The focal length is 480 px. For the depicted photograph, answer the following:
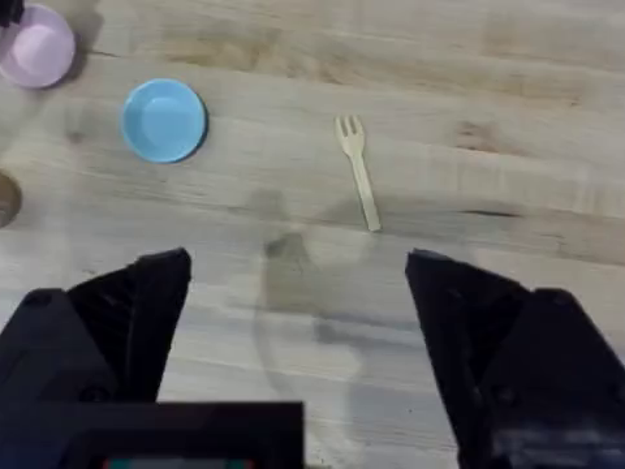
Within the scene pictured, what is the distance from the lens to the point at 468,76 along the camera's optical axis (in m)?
0.465

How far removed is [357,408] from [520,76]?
360 mm

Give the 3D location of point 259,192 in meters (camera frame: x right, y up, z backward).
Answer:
(-0.051, 0.041, -0.460)

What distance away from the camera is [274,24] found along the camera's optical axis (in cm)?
45.7

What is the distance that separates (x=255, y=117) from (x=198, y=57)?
8.0 centimetres

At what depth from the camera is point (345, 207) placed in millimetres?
463

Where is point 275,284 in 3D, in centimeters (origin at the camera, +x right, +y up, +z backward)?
(-3.6, -4.9, -46.2)

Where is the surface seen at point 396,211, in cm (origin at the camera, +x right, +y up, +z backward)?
(8.1, 2.2, -46.5)

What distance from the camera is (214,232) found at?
0.459 metres

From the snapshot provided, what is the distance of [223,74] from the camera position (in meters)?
0.456

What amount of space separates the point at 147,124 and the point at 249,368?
25.5 cm

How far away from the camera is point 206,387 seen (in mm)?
462

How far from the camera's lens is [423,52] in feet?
1.520

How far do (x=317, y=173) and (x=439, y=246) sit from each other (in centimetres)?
13.8

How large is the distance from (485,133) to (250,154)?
0.228 m

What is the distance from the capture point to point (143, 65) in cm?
45.3

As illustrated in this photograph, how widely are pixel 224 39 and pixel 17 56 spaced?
0.653 feet

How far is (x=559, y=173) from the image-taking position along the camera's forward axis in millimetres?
470
